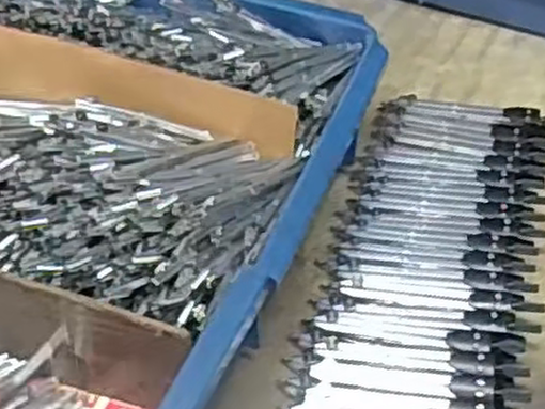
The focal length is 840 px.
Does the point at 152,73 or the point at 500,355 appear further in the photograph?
the point at 152,73

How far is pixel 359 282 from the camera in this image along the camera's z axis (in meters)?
0.472

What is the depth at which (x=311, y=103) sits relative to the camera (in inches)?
19.33

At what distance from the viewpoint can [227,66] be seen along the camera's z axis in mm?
488

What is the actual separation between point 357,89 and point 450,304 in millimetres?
136

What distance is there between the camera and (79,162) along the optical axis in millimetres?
435

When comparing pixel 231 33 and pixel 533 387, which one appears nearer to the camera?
pixel 533 387

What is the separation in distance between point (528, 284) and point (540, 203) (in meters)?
0.067

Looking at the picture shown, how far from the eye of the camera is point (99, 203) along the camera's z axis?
0.431 metres

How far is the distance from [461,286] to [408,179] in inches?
3.49

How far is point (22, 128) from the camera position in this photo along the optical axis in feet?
1.457

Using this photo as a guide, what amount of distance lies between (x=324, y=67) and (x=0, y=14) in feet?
0.636

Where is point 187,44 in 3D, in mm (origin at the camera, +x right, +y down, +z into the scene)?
(-48, -94, 498)

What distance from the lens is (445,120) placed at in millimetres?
543

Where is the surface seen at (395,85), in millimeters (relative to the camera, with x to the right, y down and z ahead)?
(89, -85, 596)

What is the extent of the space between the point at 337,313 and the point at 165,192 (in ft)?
0.376

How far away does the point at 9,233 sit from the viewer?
0.451 meters

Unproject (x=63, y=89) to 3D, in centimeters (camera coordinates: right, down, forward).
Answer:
(-12.0, -6.8, 50.8)

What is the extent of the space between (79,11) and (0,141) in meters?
0.109

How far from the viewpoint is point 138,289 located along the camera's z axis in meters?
0.433
